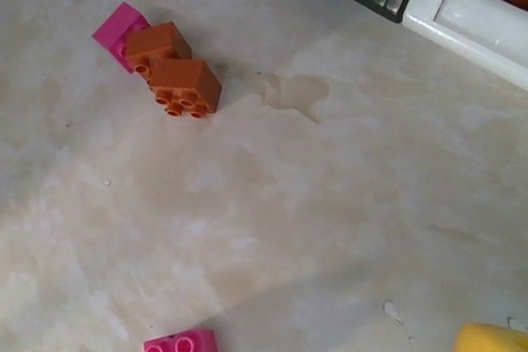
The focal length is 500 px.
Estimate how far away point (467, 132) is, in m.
0.25
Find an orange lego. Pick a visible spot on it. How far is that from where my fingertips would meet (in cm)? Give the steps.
Where the fingertips would meet: at (211, 350), depth ≈ 9.3 cm
Orange lego: at (184, 85), depth ≈ 28.1 cm
Forward = object depth - fingertip depth = 28.1 - 9.3 = 18.8 cm
Right of the fingertips ≈ -1.4 cm
Down from the fingertips ≈ -7.8 cm
Straight-line distance = sqrt(forward^2 + right^2 + down^2) = sqrt(18.8^2 + (-1.4)^2 + (-7.8)^2) = 20.4 cm
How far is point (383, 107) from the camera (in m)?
0.27
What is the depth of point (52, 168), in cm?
33.4
